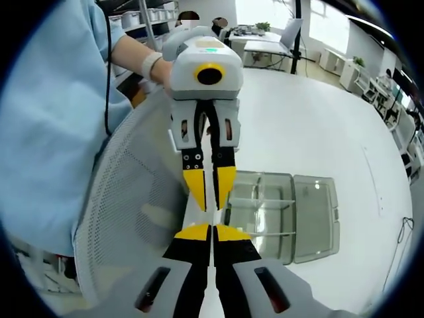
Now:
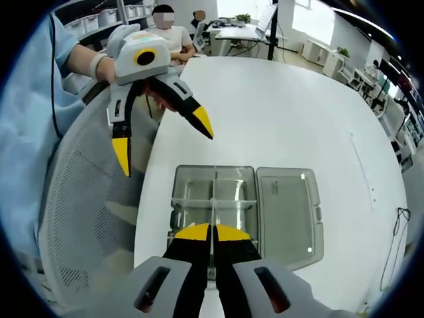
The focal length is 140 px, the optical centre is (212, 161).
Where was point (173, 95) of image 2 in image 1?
moved
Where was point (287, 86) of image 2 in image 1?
[311, 102]
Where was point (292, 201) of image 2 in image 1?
[317, 203]
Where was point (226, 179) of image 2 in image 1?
[266, 184]
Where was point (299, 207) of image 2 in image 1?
[322, 209]
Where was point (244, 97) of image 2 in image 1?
[276, 112]
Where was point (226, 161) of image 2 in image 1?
[265, 168]
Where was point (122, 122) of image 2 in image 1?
moved
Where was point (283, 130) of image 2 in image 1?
[310, 143]
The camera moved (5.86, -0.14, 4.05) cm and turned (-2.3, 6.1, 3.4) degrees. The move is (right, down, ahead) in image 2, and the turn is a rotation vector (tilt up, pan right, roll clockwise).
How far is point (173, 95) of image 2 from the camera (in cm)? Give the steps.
Same point in image 1: it moved, so can't triangulate
Depth: about 18.0 cm
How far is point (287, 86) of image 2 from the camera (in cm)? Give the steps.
Same point in image 1: (311, 102)
Lens distortion: too large to triangulate
Depth: about 39.3 cm
